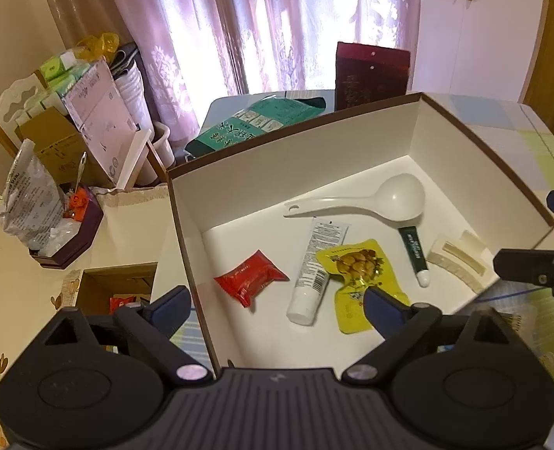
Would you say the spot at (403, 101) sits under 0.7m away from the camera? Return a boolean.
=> true
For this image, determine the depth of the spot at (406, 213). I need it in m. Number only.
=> 0.34
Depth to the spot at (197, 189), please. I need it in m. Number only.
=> 0.32
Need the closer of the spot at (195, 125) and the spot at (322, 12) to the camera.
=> spot at (322, 12)
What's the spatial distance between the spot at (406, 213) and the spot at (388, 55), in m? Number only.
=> 0.21
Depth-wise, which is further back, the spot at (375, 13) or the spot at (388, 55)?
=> spot at (375, 13)
